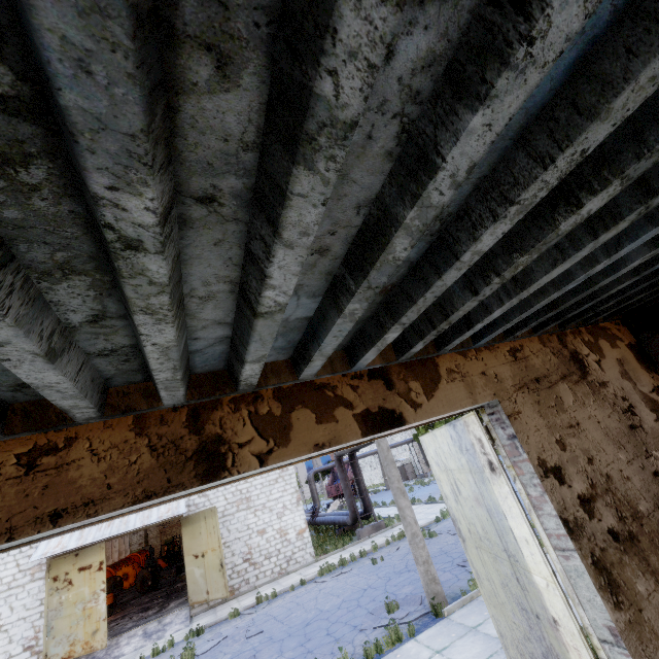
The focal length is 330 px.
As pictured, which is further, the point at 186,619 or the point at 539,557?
the point at 186,619

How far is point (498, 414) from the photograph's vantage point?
141 inches

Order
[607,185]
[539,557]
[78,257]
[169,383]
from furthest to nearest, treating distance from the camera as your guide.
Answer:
[539,557], [169,383], [607,185], [78,257]

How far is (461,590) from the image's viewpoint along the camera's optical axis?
8695 millimetres

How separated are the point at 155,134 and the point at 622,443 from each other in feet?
17.2

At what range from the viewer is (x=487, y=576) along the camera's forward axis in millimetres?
4883

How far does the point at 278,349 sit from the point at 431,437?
4.07m

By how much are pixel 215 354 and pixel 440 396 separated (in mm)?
2244

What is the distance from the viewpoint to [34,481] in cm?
206

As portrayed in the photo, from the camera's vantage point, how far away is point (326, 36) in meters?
0.70

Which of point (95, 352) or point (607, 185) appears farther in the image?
point (95, 352)

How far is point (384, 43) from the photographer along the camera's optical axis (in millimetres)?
749

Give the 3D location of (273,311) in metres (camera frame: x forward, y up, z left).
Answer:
(1.68, 0.09, 0.29)

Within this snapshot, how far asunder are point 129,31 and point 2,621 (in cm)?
2277

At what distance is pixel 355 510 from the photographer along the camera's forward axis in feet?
66.3

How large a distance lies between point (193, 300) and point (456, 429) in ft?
13.2

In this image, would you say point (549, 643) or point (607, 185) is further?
point (549, 643)

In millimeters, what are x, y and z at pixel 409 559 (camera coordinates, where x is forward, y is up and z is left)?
(13227, -9238, -3203)

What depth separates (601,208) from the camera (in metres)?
2.01

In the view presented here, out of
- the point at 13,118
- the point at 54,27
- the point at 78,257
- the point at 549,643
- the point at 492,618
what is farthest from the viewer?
the point at 492,618

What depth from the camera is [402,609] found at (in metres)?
9.22

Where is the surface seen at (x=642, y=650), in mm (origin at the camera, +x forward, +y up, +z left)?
(2760, -2686, -2617)

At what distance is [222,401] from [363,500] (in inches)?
838
